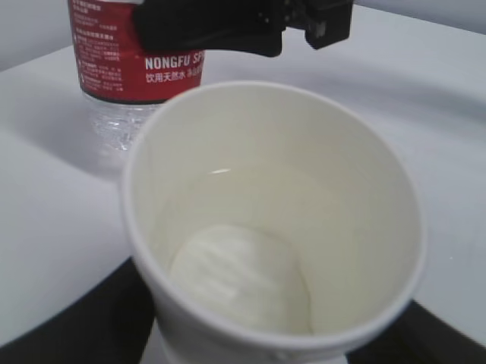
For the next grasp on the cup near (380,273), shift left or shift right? right
